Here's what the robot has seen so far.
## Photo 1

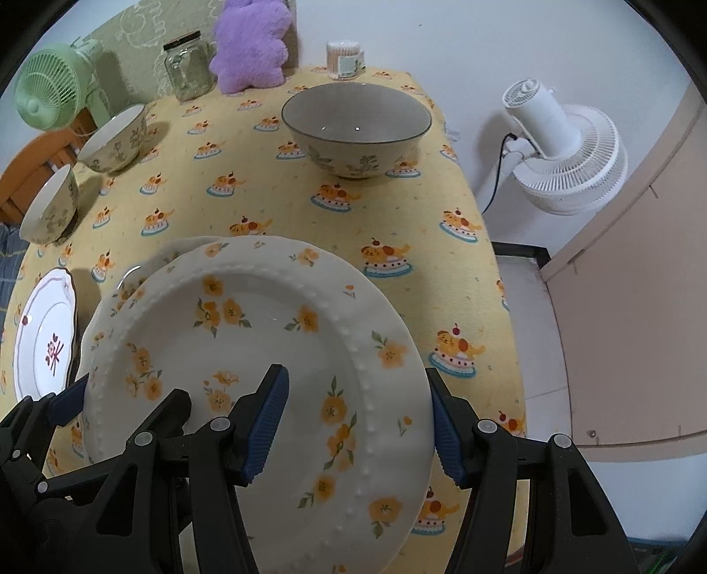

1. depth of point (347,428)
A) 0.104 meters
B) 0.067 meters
A
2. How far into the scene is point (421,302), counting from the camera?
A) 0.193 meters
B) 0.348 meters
A
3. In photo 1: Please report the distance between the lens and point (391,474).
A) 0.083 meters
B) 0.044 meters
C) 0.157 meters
A
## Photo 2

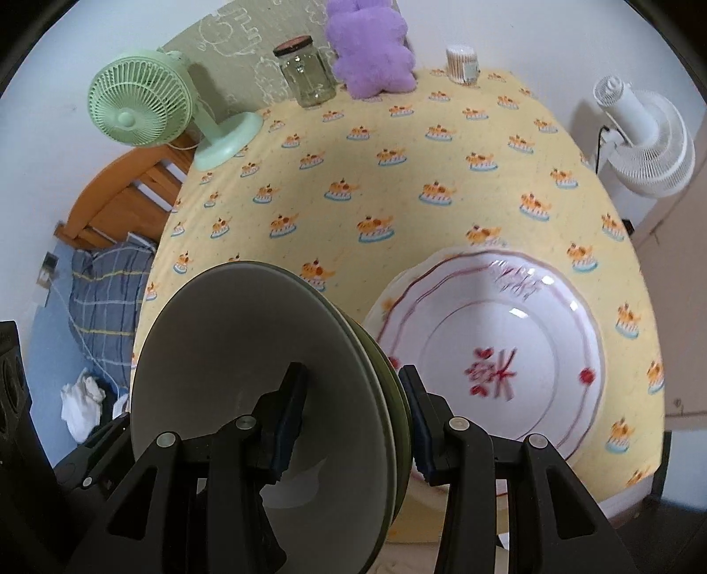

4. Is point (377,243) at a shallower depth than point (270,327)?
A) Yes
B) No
B
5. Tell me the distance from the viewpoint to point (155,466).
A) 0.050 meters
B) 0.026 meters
A
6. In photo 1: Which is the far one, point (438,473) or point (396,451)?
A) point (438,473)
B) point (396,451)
A
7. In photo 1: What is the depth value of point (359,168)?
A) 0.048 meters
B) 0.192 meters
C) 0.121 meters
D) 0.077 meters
B
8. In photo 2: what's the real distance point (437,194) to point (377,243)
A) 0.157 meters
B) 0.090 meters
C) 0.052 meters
B
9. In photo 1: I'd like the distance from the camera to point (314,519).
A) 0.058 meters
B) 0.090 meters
B
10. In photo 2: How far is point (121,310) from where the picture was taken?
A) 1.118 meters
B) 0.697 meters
B
